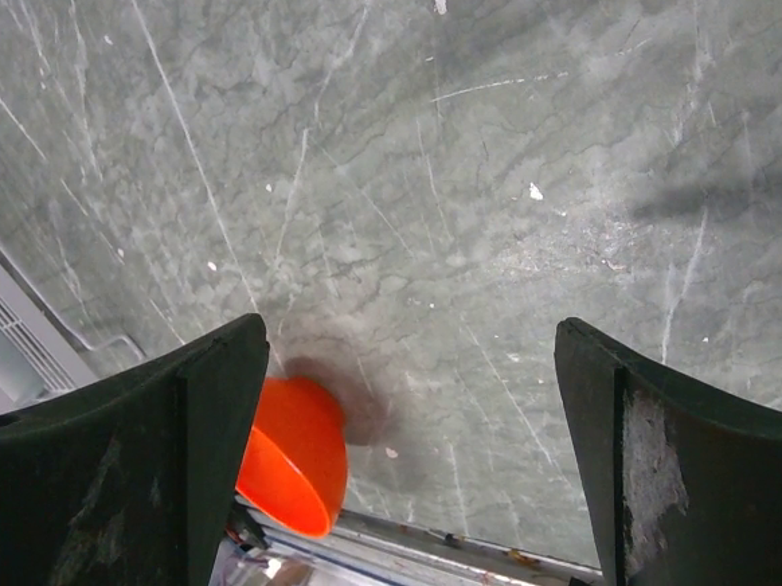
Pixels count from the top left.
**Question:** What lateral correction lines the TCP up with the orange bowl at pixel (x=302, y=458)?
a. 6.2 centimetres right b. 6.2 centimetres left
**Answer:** b. 6.2 centimetres left

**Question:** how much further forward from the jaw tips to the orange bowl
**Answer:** 1.1 centimetres

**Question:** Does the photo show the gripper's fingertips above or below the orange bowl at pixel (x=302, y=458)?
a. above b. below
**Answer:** a. above

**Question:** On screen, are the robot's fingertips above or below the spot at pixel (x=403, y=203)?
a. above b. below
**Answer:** b. below

